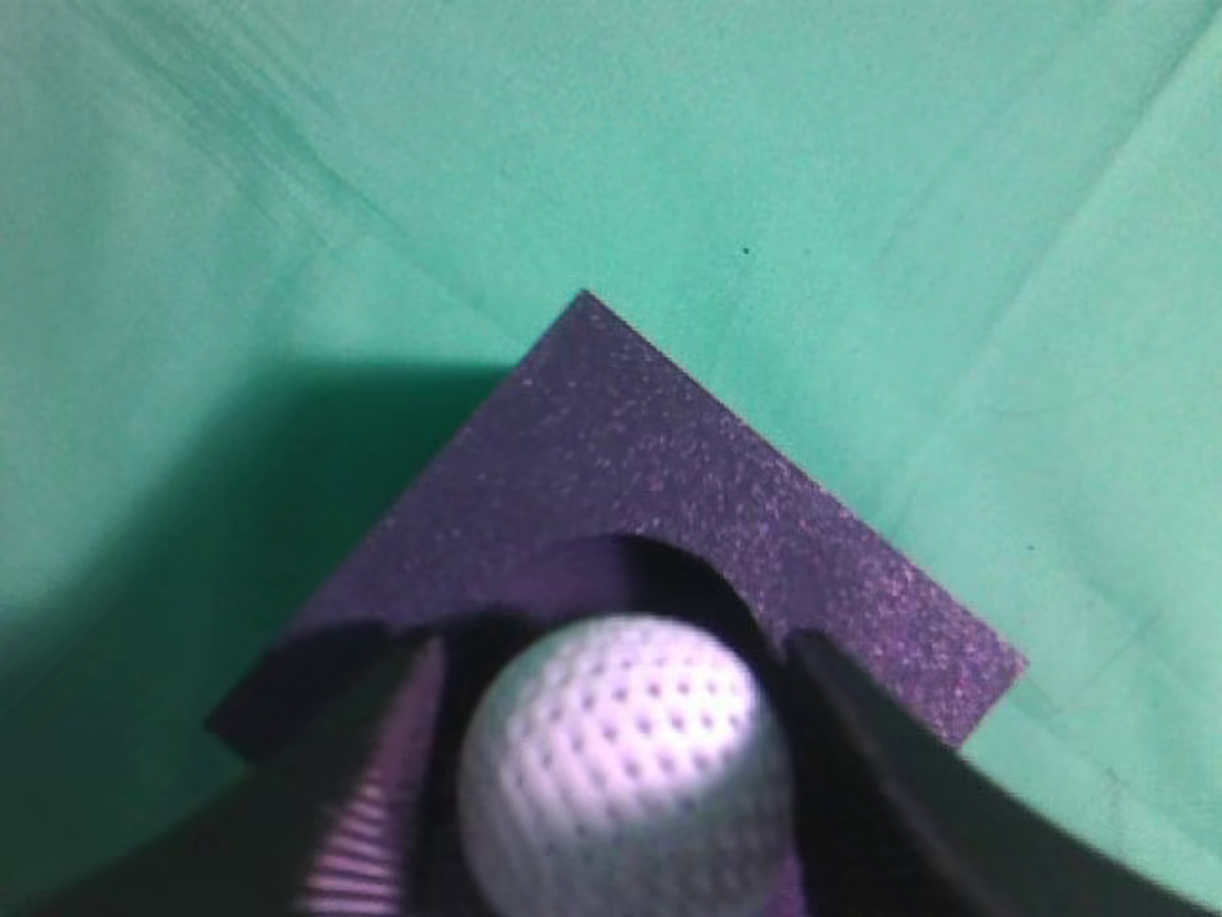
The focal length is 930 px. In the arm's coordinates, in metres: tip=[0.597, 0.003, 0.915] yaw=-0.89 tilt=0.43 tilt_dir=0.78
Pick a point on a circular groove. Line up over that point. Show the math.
Circular groove: pixel (659, 572)
Going straight down, the gripper lands at: (606, 620)
Error right in the picture ≈ 0.007 m
Error up in the picture ≈ 0.006 m
Picture right, in the arm's axes = (cos(yaw), sin(yaw)) = (cos(-0.89), sin(-0.89)) = (0.629, -0.777)
Picture up, in the arm's axes = (-sin(yaw), cos(yaw)) = (0.777, 0.629)
Move = error right * picture right + error up * picture up = 0.007 * (0.629, -0.777) + 0.006 * (0.777, 0.629) = (0.009, -0.002) m
Target = tip + move = (0.597, 0.003) + (0.009, -0.002) = (0.606, 0.001) m
Distance to move = sqrt(0.009^2 + (-0.002)^2) = 0.009 m
Lined up already (within 0.02 m)? 0.009 < 0.02, so yes
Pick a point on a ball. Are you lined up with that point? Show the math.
Ball: pixel (627, 768)
Going straight down, the gripper lands at: (606, 620)
Error right in the picture ≈ 0.003 m
Error up in the picture ≈ -0.010 m
Picture right, in the arm's axes = (cos(yaw), sin(yaw)) = (cos(-0.89), sin(-0.89)) = (0.629, -0.777)
Picture up, in the arm's axes = (-sin(yaw), cos(yaw)) = (0.777, 0.629)
Move = error right * picture right + error up * picture up = 0.003 * (0.629, -0.777) + (-0.010) * (0.777, 0.629) = (-0.006, -0.009) m
Target = tip + move = (0.597, 0.003) + (-0.006, -0.009) = (0.591, -0.006) m
Distance to move = sqrt((-0.006)^2 + (-0.009)^2) = 0.011 m
Lined up (within 0.02 m)? 0.011 < 0.02, so yes
